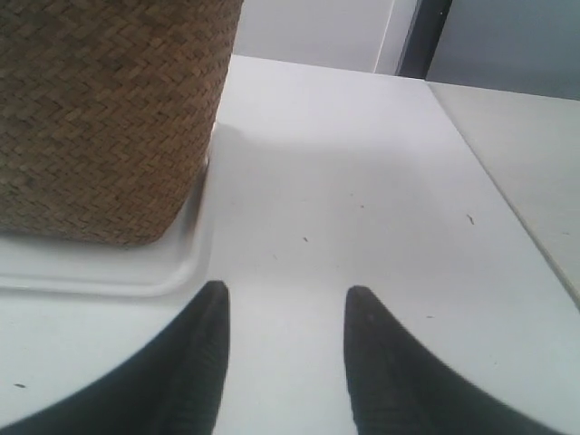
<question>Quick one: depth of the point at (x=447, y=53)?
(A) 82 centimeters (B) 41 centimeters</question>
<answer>A</answer>
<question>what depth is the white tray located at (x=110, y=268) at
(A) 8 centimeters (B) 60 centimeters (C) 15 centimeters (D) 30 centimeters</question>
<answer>D</answer>
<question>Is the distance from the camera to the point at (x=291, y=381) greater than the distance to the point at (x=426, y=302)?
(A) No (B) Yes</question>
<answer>A</answer>
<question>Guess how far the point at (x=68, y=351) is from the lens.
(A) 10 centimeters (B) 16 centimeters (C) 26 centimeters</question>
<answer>C</answer>
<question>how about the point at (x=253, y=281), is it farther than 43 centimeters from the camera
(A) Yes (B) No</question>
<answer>B</answer>
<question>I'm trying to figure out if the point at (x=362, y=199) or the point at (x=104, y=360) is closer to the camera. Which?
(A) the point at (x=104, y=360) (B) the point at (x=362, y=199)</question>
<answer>A</answer>
